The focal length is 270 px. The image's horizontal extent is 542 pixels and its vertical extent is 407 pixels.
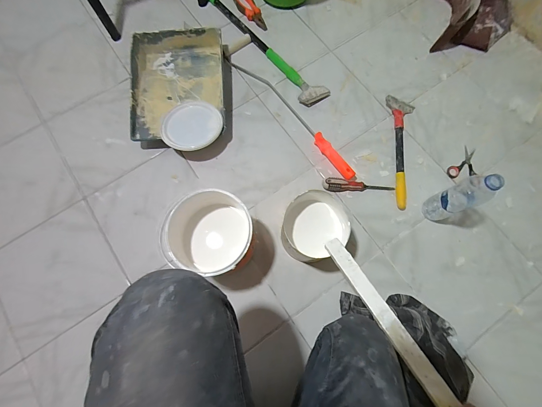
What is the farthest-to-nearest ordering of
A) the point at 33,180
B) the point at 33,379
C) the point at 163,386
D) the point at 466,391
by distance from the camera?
1. the point at 33,180
2. the point at 33,379
3. the point at 466,391
4. the point at 163,386

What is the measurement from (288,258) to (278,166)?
275mm

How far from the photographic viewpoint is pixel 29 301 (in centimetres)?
69.2

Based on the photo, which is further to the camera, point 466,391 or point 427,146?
point 427,146

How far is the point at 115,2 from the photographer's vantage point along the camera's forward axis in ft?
3.386

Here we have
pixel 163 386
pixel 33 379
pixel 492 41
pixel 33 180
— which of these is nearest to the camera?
pixel 163 386

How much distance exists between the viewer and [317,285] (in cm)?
71.3

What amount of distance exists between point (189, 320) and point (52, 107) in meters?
0.967

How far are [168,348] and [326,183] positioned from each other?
59.1cm

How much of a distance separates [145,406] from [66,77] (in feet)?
3.567

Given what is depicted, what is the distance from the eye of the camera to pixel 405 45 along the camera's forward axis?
0.933m

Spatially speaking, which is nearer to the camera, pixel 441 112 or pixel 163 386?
pixel 163 386

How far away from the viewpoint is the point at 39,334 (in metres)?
0.670

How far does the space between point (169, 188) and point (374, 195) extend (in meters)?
0.591

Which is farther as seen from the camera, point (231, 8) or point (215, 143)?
point (231, 8)

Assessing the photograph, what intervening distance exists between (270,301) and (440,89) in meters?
0.847

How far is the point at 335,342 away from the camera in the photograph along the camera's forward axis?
541mm

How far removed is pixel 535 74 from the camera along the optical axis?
35.62 inches

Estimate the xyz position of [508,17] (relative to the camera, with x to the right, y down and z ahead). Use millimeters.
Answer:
(829, -651, 947)

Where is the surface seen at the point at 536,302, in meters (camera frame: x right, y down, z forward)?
(0.680, 0.254, 0.691)

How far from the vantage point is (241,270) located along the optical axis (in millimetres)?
705

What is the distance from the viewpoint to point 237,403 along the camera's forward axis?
296 mm

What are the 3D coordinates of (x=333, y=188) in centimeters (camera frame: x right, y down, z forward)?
(17.6, -4.2, 76.0)
